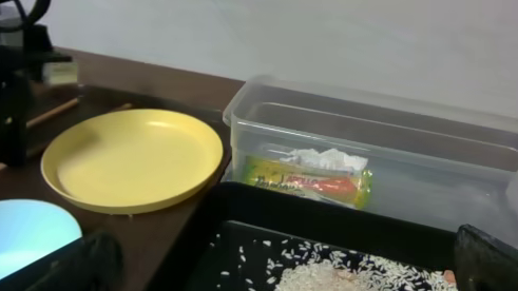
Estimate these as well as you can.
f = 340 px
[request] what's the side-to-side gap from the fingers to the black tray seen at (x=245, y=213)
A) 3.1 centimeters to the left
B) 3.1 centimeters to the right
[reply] A) 3.1 centimeters to the left
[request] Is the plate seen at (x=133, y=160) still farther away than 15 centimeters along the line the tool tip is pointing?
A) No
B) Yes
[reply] B) Yes
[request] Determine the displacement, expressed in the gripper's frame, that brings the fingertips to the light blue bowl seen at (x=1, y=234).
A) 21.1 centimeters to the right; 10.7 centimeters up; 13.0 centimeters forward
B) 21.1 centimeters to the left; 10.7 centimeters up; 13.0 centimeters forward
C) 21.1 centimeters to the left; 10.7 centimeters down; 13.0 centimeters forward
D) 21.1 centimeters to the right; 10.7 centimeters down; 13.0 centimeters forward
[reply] C) 21.1 centimeters to the left; 10.7 centimeters down; 13.0 centimeters forward
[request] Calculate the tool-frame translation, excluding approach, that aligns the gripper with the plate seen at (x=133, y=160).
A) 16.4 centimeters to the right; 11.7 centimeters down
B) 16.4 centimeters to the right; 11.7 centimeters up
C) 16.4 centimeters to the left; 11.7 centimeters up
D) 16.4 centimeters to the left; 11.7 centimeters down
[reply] D) 16.4 centimeters to the left; 11.7 centimeters down
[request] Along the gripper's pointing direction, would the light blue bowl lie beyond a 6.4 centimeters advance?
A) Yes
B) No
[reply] A) Yes
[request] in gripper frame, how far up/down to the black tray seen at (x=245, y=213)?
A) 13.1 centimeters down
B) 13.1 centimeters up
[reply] A) 13.1 centimeters down
